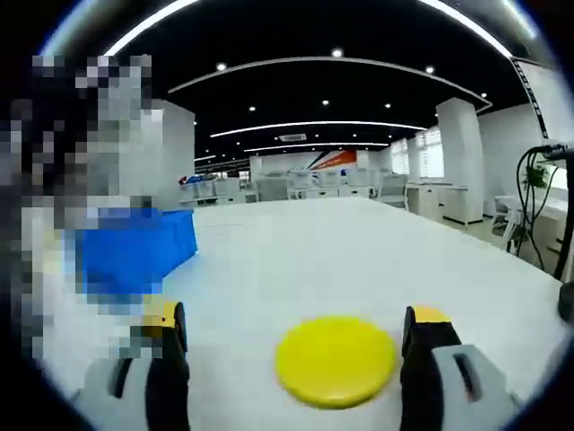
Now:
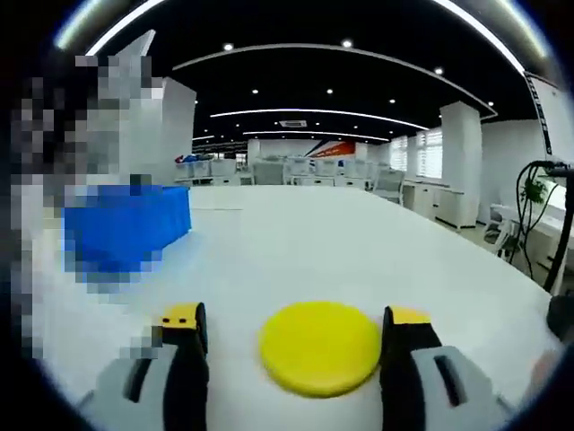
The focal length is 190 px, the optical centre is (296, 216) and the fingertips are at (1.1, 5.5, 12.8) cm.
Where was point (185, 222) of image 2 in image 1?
[191, 244]
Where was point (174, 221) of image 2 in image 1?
[179, 244]
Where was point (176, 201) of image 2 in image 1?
[180, 225]
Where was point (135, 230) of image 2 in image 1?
[142, 254]
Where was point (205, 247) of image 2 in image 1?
[212, 267]
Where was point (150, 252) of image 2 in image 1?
[158, 275]
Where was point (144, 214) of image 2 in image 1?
[149, 237]
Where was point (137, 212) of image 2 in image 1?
[142, 235]
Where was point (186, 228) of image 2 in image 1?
[193, 250]
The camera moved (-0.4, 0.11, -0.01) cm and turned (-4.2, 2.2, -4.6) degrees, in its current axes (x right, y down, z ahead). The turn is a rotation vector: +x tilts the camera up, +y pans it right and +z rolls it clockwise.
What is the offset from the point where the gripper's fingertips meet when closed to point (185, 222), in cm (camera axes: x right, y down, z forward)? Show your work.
In image 1: (191, 244)
Lens distortion: too large to triangulate
Estimated depth ≈ 25.4 cm
Right of the camera ≈ -17.1 cm
Down from the camera ≈ 0.9 cm
From the fingertips = (right, down, depth) − fingertips = (-17.1, 0.9, 25.4) − (1.1, 5.5, 12.8) = (-18.2, -4.6, 12.6) cm
Between the fingers? no
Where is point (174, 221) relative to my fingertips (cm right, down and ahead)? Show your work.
In image 1: (179, 244)
Lens distortion: too large to triangulate
Estimated depth ≈ 22.6 cm
Right of the camera ≈ -17.2 cm
Down from the camera ≈ 0.7 cm
From the fingertips = (right, down, depth) − fingertips = (-17.2, 0.7, 22.6) − (1.1, 5.5, 12.8) = (-18.3, -4.8, 9.8) cm
Between the fingers? no
